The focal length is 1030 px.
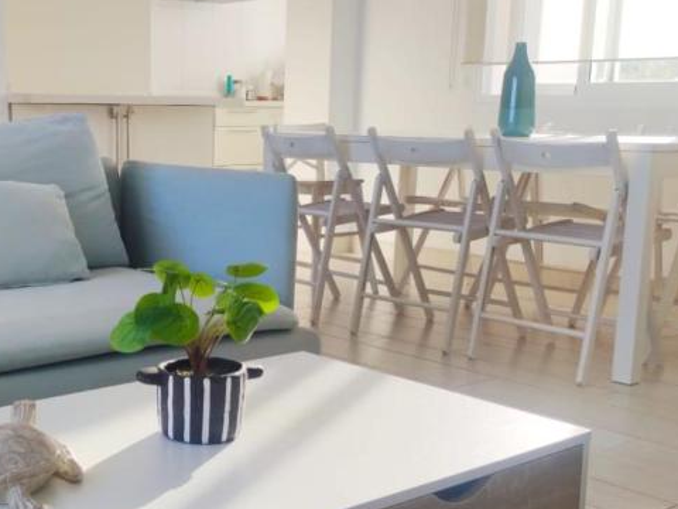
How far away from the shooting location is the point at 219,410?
4.43 ft

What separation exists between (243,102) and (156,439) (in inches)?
251

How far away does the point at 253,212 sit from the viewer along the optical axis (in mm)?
2536

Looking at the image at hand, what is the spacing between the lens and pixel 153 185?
110 inches

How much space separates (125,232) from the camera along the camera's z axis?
289 centimetres

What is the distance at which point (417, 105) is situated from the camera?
5855mm

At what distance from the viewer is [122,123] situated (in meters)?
4.51

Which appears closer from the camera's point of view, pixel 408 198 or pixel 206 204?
pixel 206 204

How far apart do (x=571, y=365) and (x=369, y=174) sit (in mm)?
2864

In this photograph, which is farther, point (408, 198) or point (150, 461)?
point (408, 198)

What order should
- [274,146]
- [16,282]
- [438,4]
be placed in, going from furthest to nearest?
1. [438,4]
2. [274,146]
3. [16,282]

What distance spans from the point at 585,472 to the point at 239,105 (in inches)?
248

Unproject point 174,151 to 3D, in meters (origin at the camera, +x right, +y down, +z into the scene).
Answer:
(-0.76, -0.47, 4.73)

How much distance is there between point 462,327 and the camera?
422 cm

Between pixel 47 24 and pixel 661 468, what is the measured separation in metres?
6.14

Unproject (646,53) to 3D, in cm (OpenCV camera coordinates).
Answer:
(137, -90, 498)

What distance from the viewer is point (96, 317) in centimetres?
213

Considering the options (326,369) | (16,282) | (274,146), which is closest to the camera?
(326,369)

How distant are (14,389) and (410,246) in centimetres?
251

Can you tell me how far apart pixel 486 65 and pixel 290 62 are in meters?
1.22

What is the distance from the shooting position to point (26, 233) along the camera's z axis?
95.3 inches

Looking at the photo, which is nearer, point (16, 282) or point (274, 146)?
point (16, 282)

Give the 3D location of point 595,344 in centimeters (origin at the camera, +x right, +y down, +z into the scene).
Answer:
(91, 33, 385)
